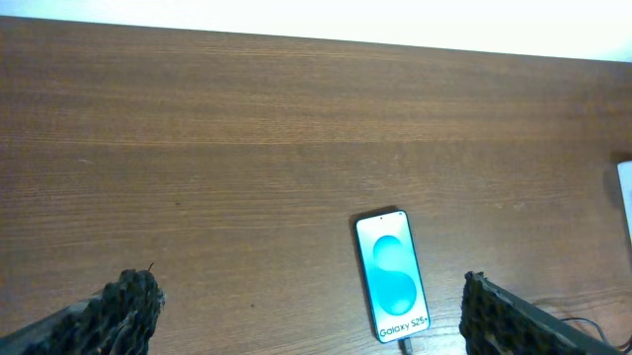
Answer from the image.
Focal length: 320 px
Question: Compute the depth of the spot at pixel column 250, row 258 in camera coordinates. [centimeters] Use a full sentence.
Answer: The image puts the spot at pixel column 250, row 258 at a depth of 38.0 centimetres.

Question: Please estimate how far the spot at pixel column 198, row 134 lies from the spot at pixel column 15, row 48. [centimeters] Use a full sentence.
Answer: A string stretched from the spot at pixel column 198, row 134 to the spot at pixel column 15, row 48 would measure 21.3 centimetres.

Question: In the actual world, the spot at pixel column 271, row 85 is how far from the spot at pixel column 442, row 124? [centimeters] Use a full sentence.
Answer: The distance separating the spot at pixel column 271, row 85 and the spot at pixel column 442, row 124 is roughly 25.9 centimetres.

